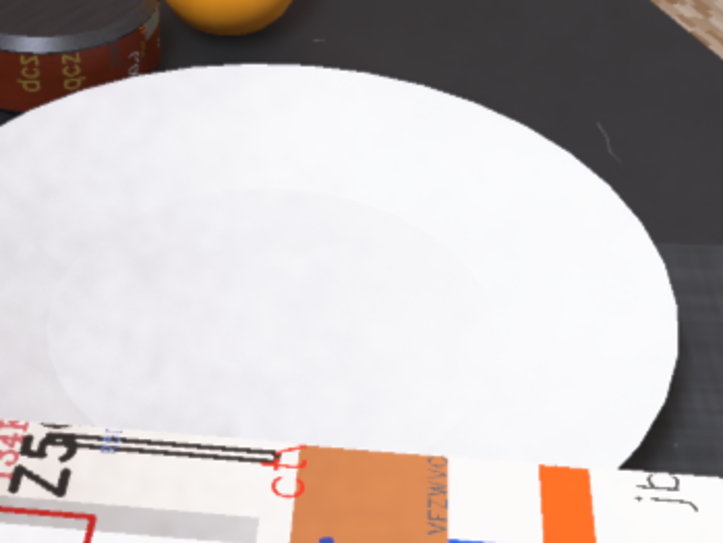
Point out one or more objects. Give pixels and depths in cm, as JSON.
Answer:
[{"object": "plate", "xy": [280, 274], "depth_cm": 51.2}]

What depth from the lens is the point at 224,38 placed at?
0.636m

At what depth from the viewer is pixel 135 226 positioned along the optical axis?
52.7 centimetres

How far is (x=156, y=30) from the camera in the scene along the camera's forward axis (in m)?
0.597

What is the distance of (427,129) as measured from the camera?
1.838 feet

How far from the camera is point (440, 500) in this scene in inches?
12.29
